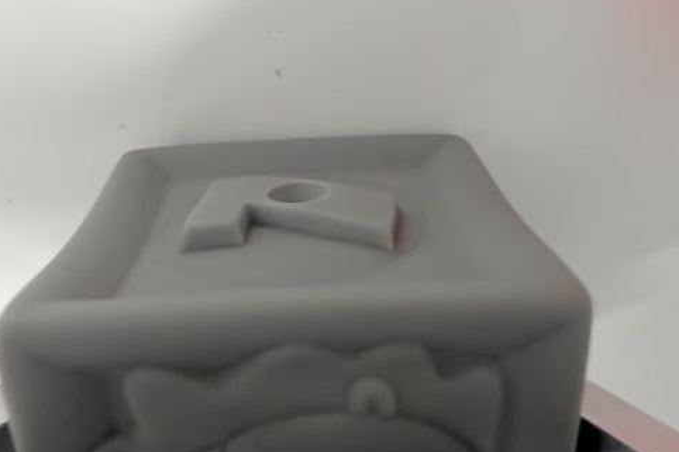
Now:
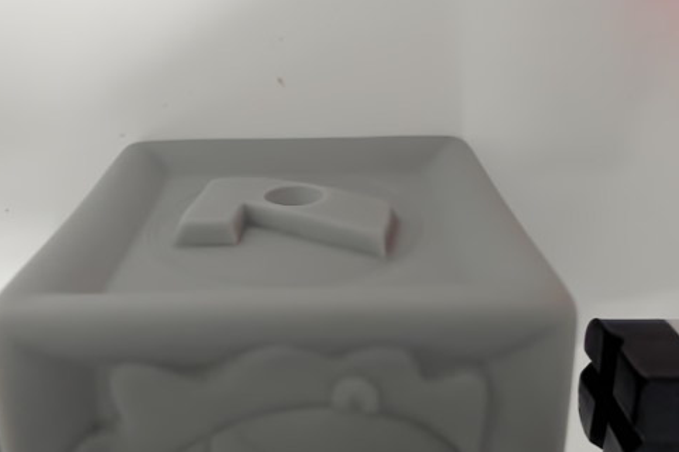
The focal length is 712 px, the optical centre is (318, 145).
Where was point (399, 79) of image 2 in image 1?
[396, 77]
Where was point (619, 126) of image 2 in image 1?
[614, 119]
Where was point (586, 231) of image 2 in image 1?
[583, 224]
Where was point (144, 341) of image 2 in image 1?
[158, 345]
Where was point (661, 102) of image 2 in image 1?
[655, 94]
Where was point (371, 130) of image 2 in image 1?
[369, 128]
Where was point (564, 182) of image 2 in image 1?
[561, 176]
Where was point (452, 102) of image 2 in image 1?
[450, 98]
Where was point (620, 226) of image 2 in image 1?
[616, 218]
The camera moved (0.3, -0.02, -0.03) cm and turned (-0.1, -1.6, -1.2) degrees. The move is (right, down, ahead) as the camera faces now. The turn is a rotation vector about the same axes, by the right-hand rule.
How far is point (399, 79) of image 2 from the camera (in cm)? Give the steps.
Same point in image 1: (396, 77)
Lens distortion: small
Corrected for the turn = (396, 77) rotated by (0.1, 1.6, 1.2) degrees = (418, 77)
Disparity in x = 418 - 399 = 19 px
Pixels from centre = 418 - 318 = 100 px
Depth = (focal length × move right - pixels from centre × move ahead) / disparity = (712 × 0.3 - 100 × (-0.03)) / 19 = (213.6 - (-3)) / 19 = 216.6 / 19 = 11.4 cm
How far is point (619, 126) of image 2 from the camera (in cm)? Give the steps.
Same point in image 1: (614, 119)
Lens distortion: small
Corrected for the turn = (614, 119) rotated by (0.1, 1.6, 1.2) degrees = (638, 124)
Disparity in x = 638 - 619 = 19 px
Pixels from centre = 638 - 318 = 320 px
Depth = (focal length × move right - pixels from centre × move ahead) / disparity = (712 × 0.3 - 320 × (-0.03)) / 19 = (213.6 - (-9.6)) / 19 = 223.2 / 19 = 11.7 cm
